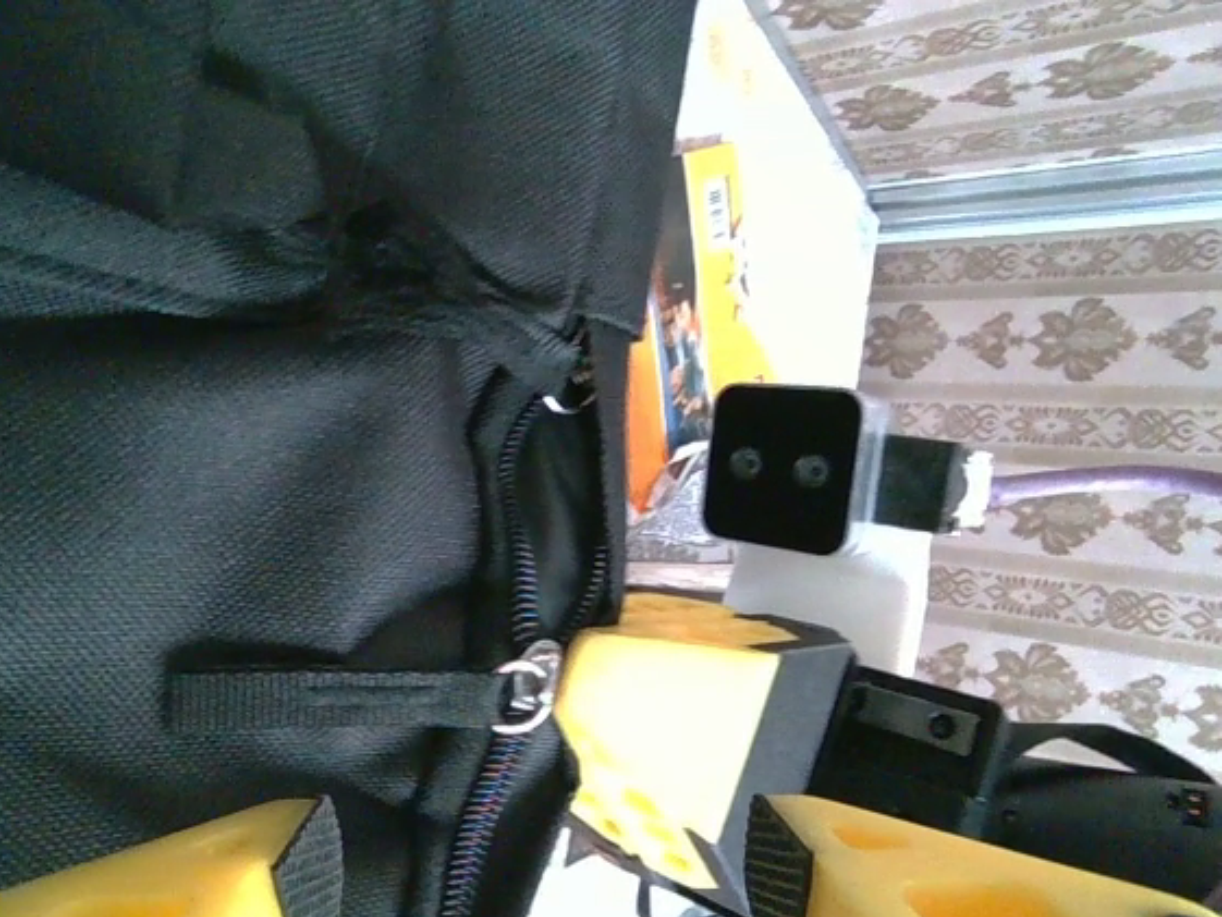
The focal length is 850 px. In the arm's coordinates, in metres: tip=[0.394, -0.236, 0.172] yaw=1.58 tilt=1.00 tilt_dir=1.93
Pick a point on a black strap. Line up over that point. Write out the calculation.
Black strap: pixel (251, 698)
Going straight down, the gripper lands at: (256, 735)
Offset right in the picture ≈ 0.000 m
Offset up in the picture ≈ 0.005 m
Picture right, in the arm's axes = (cos(yaw), sin(yaw)) = (cos(1.58), sin(1.58)) = (-0.009, 1.000)
Picture up, in the arm's axes = (-sin(yaw), cos(yaw)) = (-1.000, -0.009)
Move = offset right · picture right + offset up · picture up = 0.000 · (-0.009, 1.000) + 0.005 · (-1.000, -0.009) = (-0.005, 0.000) m
Target = tip + move = (0.394, -0.236) + (-0.005, 0.000) = (0.389, -0.236) m
Length of the move = √((-0.005)² + 0.000²) = 0.005 m
Lined up before the move (within 0.02 m)? 0.005 < 0.02, so yes
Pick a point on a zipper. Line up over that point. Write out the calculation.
Zipper: pixel (532, 674)
Going straight down, the gripper lands at: (256, 735)
Offset right in the picture ≈ 0.036 m
Offset up in the picture ≈ 0.003 m
Picture right, in the arm's axes = (cos(yaw), sin(yaw)) = (cos(1.58), sin(1.58)) = (-0.009, 1.000)
Picture up, in the arm's axes = (-sin(yaw), cos(yaw)) = (-1.000, -0.009)
Move = offset right · picture right + offset up · picture up = 0.036 · (-0.009, 1.000) + 0.003 · (-1.000, -0.009) = (-0.003, 0.036) m
Target = tip + move = (0.394, -0.236) + (-0.003, 0.036) = (0.391, -0.200) m
Length of the move = √((-0.003)² + 0.036²) = 0.036 m
Lined up before the move (within 0.02 m)? 0.036 ≥ 0.02, so no
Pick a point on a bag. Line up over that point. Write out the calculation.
Bag: pixel (236, 303)
Going straight down, the gripper lands at: (256, 735)
Offset right in the picture ≈ 0.005 m, after correcting for the viewing angle (in raw pixels, the point is left of the landing spot)
Offset up in the picture ≈ 0.061 m
Picture right, in the arm's axes = (cos(yaw), sin(yaw)) = (cos(1.58), sin(1.58)) = (-0.009, 1.000)
Picture up, in the arm's axes = (-sin(yaw), cos(yaw)) = (-1.000, -0.009)
Move = offset right · picture right + offset up · picture up = 0.005 · (-0.009, 1.000) + 0.061 · (-1.000, -0.009) = (-0.061, 0.004) m
Target = tip + move = (0.394, -0.236) + (-0.061, 0.004) = (0.333, -0.232) m
Length of the move = √((-0.061)² + 0.004²) = 0.061 m
Lined up before the move (within 0.02 m)? 0.061 ≥ 0.02, so no
